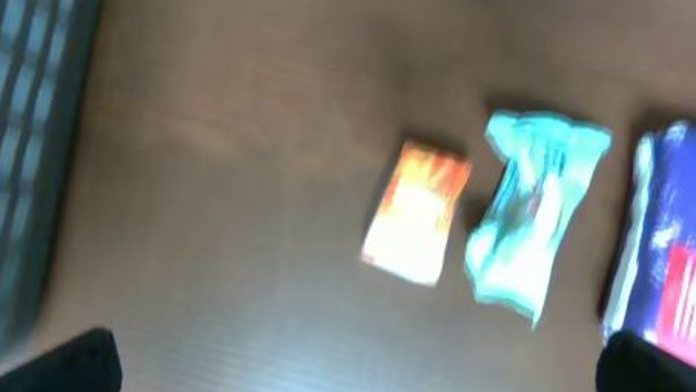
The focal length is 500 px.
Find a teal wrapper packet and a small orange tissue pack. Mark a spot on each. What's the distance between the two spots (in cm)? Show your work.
Teal wrapper packet: pixel (549, 148), depth: about 29.8 cm
Small orange tissue pack: pixel (412, 217), depth: about 30.2 cm
Difference across the image: about 9.2 cm
Depth difference = 30.2 - 29.8 = 0.4 cm
Straight-line distance = sqrt(difference across the image^2 + depth difference^2) = sqrt(9.2^2 + 0.4^2) = 9.2 cm
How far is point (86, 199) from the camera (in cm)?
34.8
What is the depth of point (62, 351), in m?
0.080
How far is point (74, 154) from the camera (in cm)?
35.3
